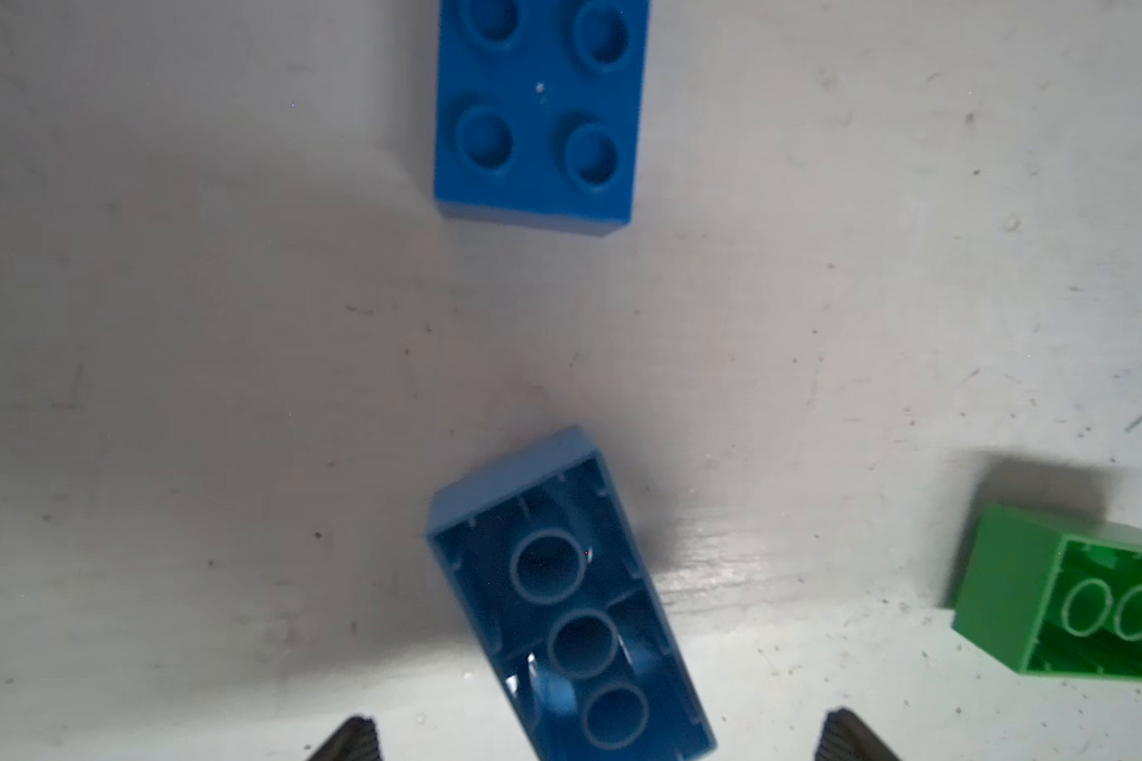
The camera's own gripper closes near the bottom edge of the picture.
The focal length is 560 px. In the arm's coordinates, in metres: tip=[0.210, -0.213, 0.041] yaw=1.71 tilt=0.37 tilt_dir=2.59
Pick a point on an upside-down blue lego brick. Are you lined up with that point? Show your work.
Upside-down blue lego brick: pixel (568, 623)
Going straight down, the gripper lands at: (579, 696)
Offset right in the picture ≈ 0.000 m
Offset up in the picture ≈ 0.011 m
Picture right, in the arm's axes = (cos(yaw), sin(yaw)) = (cos(1.71), sin(1.71)) = (-0.139, 0.990)
Picture up, in the arm's axes = (-sin(yaw), cos(yaw)) = (-0.990, -0.139)
Move = offset right × picture right + offset up × picture up = 0.000 × (-0.139, 0.990) + 0.011 × (-0.990, -0.139) = (-0.011, -0.002) m
Target = tip + move = (0.210, -0.213) + (-0.011, -0.002) = (0.199, -0.215) m
Length of the move = √((-0.011)² + (-0.002)²) = 0.011 m
Lined up (within 0.02 m)? 0.011 < 0.02, so yes
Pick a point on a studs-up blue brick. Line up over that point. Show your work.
Studs-up blue brick: pixel (538, 86)
Going straight down, the gripper lands at: (579, 696)
Offset right in the picture ≈ -0.005 m
Offset up in the picture ≈ 0.099 m
Picture right, in the arm's axes = (cos(yaw), sin(yaw)) = (cos(1.71), sin(1.71)) = (-0.139, 0.990)
Picture up, in the arm's axes = (-sin(yaw), cos(yaw)) = (-0.990, -0.139)
Move = offset right × picture right + offset up × picture up = -0.005 × (-0.139, 0.990) + 0.099 × (-0.990, -0.139) = (-0.097, -0.019) m
Target = tip + move = (0.210, -0.213) + (-0.097, -0.019) = (0.113, -0.232) m
Length of the move = √((-0.097)² + (-0.019)²) = 0.099 m
Lined up already (within 0.02 m)? 0.099 ≥ 0.02, so no
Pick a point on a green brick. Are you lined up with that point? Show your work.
Green brick: pixel (1070, 599)
Going straight down, the gripper lands at: (579, 696)
Offset right in the picture ≈ 0.112 m
Offset up in the picture ≈ 0.007 m
Picture right, in the arm's axes = (cos(yaw), sin(yaw)) = (cos(1.71), sin(1.71)) = (-0.139, 0.990)
Picture up, in the arm's axes = (-sin(yaw), cos(yaw)) = (-0.990, -0.139)
Move = offset right × picture right + offset up × picture up = 0.112 × (-0.139, 0.990) + 0.007 × (-0.990, -0.139) = (-0.022, 0.110) m
Target = tip + move = (0.210, -0.213) + (-0.022, 0.110) = (0.188, -0.103) m
Length of the move = √((-0.022)² + 0.110²) = 0.112 m
Lined up (within 0.02 m)? 0.112 ≥ 0.02, so no
